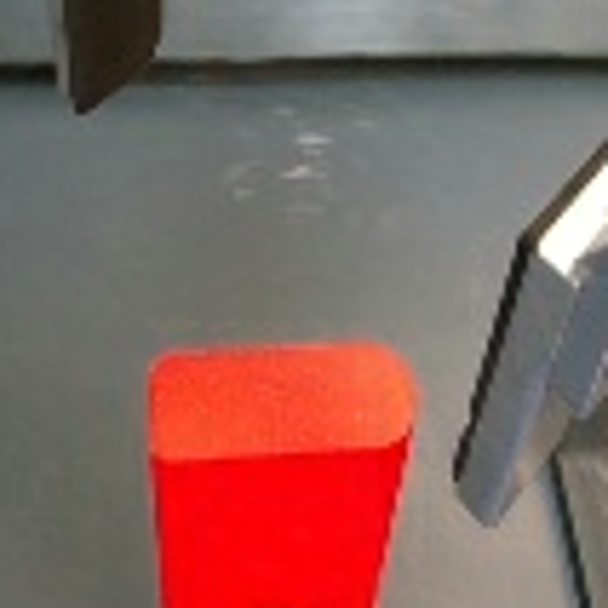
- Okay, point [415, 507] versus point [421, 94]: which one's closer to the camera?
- point [415, 507]
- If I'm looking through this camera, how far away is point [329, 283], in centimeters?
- 32.9 centimeters
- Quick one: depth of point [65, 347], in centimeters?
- 30.6 centimeters
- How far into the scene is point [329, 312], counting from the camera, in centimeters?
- 32.2 centimeters
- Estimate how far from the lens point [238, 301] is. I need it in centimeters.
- 32.2 centimeters
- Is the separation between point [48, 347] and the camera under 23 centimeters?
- no
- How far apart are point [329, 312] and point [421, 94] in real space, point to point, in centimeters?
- 10.1 centimeters
